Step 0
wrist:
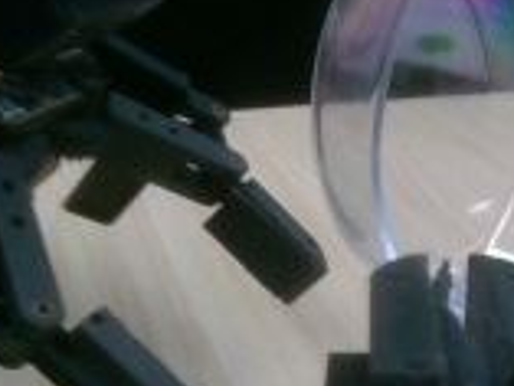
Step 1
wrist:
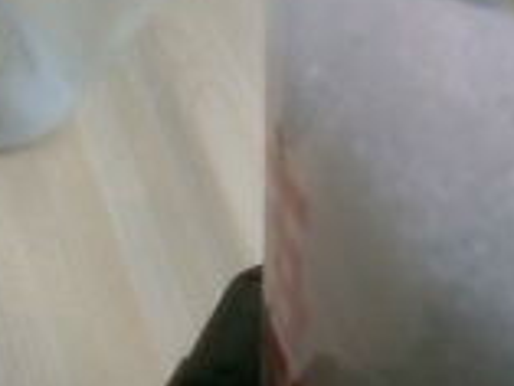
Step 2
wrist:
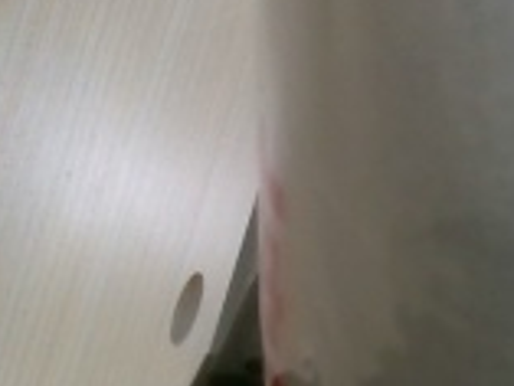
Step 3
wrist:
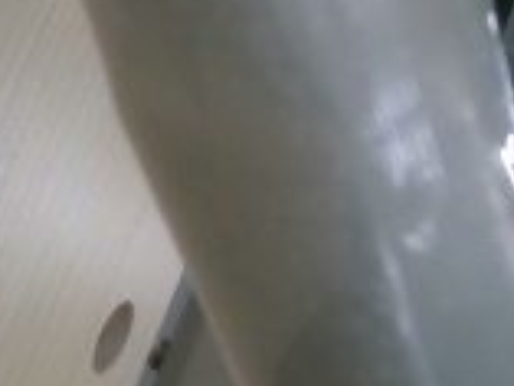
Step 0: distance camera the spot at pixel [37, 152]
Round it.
roughly 0.21 m
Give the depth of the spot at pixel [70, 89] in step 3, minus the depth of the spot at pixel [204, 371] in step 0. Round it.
0.07 m
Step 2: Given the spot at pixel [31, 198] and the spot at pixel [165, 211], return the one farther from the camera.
the spot at pixel [165, 211]
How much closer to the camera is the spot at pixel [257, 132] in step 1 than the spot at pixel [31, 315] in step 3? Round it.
0.08 m
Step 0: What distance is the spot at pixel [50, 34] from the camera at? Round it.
roughly 0.18 m
